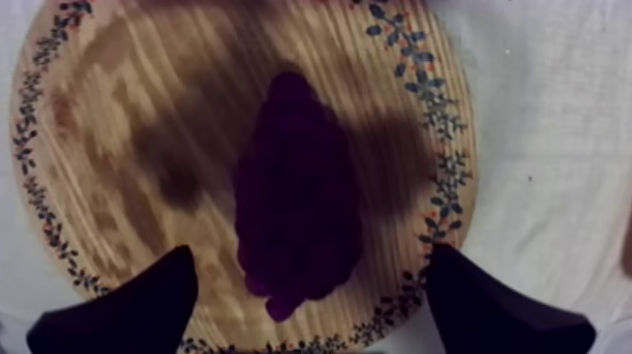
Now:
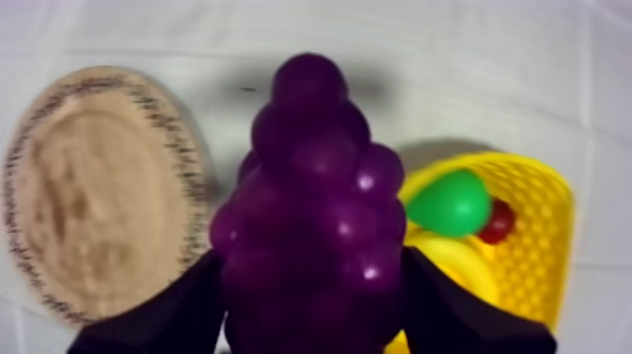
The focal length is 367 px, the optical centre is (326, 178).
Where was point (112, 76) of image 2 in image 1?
out of view
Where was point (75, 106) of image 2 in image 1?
[121, 3]
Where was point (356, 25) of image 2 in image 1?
out of view
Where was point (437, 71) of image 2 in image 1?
out of view
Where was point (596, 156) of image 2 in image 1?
out of view
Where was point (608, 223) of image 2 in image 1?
out of view
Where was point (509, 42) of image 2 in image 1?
out of view
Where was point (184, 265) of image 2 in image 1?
[424, 243]
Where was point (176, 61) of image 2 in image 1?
out of view
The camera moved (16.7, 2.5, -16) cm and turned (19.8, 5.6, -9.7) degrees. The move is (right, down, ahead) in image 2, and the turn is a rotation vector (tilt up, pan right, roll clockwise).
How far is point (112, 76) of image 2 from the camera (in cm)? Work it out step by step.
Match in image 1: out of view, so can't triangulate
Depth by eye ≈ 33.1 cm
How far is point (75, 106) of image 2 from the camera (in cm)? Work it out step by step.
Match in image 1: (121, 3)
Lens distortion: too large to triangulate
Depth by eye ≈ 33.4 cm
